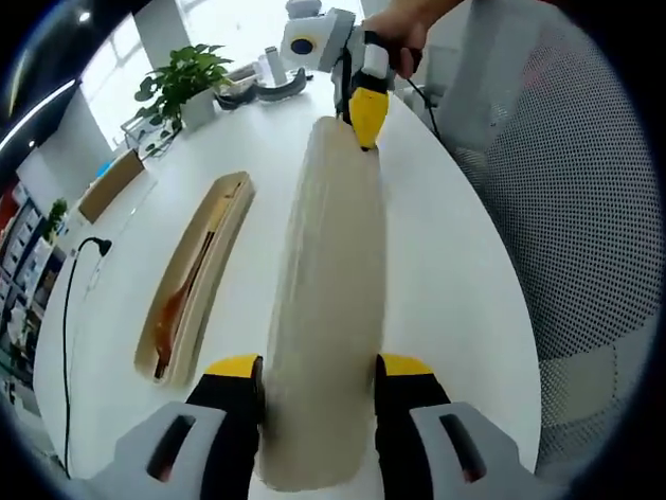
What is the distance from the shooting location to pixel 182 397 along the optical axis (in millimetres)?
115

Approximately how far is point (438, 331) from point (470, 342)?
2.4 cm

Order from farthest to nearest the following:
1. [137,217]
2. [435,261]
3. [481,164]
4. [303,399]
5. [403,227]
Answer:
[137,217] > [481,164] > [403,227] > [435,261] > [303,399]

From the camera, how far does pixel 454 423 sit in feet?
0.155

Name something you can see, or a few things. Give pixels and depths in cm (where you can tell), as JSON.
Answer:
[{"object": "white table", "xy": [441, 272], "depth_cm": 14.9}, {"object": "mesh chair", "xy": [573, 199]}, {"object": "wooden utensil", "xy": [178, 304], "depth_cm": 15.4}, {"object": "black cable", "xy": [66, 305]}, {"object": "open cutlery case", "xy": [197, 278], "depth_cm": 15.7}, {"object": "potted plant", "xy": [184, 79]}]

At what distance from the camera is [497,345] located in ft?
0.353

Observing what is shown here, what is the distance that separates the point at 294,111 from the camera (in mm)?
437

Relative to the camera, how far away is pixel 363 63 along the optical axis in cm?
13.2

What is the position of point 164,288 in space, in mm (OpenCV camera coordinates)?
(-153, 35, 160)

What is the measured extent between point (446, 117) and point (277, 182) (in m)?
0.266

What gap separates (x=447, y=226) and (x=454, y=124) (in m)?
0.200

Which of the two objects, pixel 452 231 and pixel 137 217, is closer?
pixel 452 231

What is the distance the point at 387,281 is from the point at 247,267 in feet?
0.376

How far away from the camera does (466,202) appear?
0.185 m

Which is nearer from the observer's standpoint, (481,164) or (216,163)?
(481,164)

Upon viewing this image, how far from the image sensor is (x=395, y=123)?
0.312 metres

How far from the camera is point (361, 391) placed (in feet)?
0.295

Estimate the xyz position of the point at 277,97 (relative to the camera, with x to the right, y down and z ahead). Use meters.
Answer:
(-0.160, -0.453, 0.543)
